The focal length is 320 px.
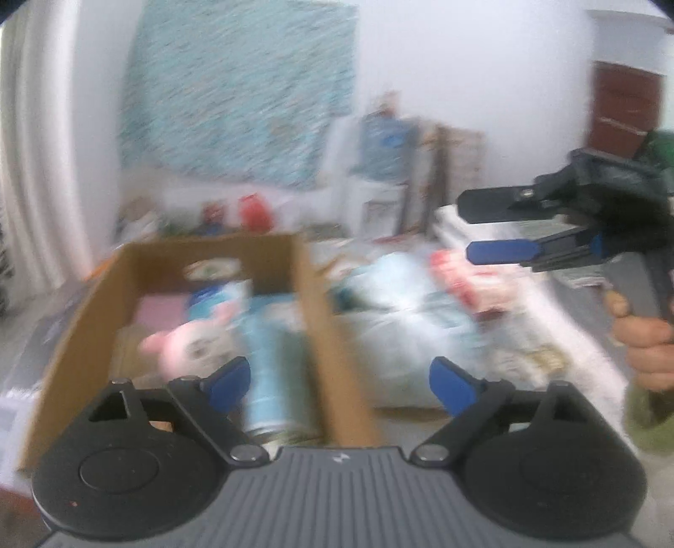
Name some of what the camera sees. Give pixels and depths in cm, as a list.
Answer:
- pink-eared plush toy (185,346): 28.7 cm
- cardboard box (314,304): 35.7 cm

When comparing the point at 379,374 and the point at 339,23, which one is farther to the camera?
the point at 339,23

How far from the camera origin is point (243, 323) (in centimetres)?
36.1

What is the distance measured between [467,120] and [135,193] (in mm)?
2099

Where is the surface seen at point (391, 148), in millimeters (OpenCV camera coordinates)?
(275, -761, 1581)

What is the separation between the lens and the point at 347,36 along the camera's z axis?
134.3 centimetres

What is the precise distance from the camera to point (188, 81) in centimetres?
126.8

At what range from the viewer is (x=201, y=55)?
47.74 inches

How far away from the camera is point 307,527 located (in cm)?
4.0

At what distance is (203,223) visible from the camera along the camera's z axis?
1.739 meters

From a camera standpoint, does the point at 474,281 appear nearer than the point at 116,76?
Yes

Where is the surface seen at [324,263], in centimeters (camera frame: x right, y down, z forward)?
(-3.3, -5.1, 62.5)

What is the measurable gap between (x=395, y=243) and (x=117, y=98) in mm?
1674

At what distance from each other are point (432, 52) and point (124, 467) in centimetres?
210.7

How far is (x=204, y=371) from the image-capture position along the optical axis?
285mm

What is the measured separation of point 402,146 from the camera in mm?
1611

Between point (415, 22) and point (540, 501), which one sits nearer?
point (540, 501)

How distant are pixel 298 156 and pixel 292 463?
1.817 meters
